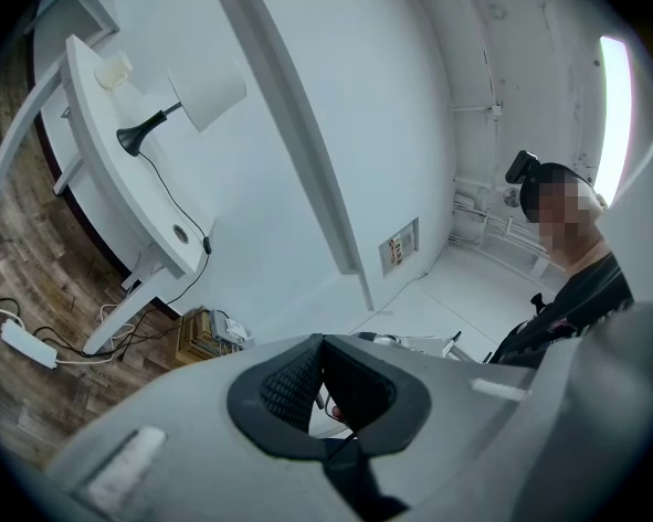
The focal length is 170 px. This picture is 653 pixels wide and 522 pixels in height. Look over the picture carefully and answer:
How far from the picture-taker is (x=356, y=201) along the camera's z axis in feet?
3.386

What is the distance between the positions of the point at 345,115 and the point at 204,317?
1.451m

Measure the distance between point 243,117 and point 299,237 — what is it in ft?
2.581

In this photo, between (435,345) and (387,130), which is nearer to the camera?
(435,345)

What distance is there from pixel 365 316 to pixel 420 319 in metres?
0.619

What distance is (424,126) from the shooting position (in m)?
1.024

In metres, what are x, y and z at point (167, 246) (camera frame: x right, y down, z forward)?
(-0.376, -0.031, 0.302)

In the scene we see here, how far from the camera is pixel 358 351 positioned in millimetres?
84

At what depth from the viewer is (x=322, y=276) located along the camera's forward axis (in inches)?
54.48

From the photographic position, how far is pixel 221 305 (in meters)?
1.033

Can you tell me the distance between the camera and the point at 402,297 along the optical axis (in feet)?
6.300

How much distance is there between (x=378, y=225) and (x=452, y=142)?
1339 millimetres

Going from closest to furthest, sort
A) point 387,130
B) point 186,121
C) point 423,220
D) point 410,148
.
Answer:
1. point 186,121
2. point 387,130
3. point 410,148
4. point 423,220

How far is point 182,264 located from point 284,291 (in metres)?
0.953

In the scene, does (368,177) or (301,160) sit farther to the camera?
(368,177)

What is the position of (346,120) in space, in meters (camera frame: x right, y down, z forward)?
(0.117, -0.770, 0.750)

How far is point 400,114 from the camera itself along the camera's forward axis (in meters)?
0.876

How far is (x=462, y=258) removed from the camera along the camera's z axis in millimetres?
1987

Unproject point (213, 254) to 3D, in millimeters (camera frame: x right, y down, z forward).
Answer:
(-668, -35, 877)

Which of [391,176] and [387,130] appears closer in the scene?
[387,130]

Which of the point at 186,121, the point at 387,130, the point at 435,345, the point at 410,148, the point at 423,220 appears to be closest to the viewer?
the point at 435,345

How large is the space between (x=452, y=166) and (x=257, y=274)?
220.4cm

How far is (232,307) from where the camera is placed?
3.556 ft
